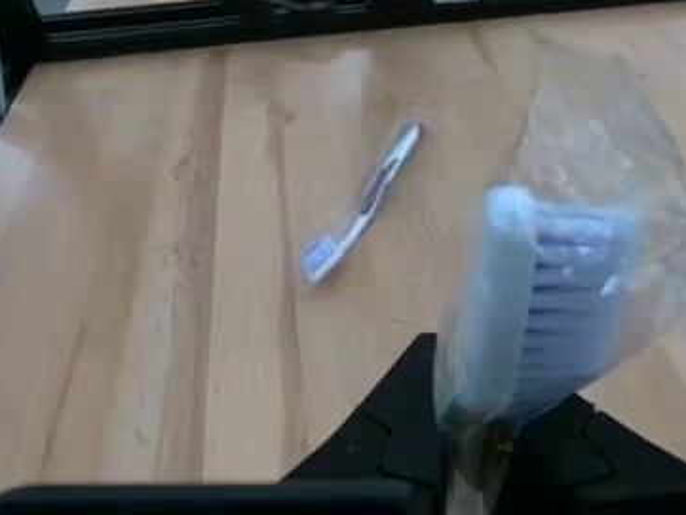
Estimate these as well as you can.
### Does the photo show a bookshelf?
No

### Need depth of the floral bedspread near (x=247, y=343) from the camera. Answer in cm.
I'd need a view that shows the floral bedspread, and this one doesn't.

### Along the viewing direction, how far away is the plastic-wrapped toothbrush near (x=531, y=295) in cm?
Roughly 7.0 cm

